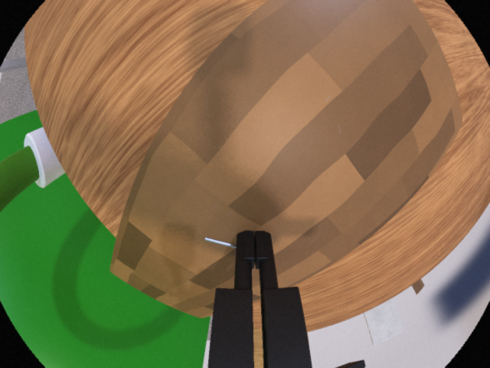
Q: Is the gripper going to be short of point x=132, y=88 even after moving 2 centimetres in the direction it points? Write 1 for yes and 0 for no.
A: 0
Q: To center the gripper on the driver bit, go left or right?
A: left
Q: How far forward of the tool tip is point x=208, y=166, along the tool axis (centimetres)? Number only.
A: 0.5
Q: How far is point x=125, y=94 from the end effector fingertips (centimetres)? Number only.
A: 16.1
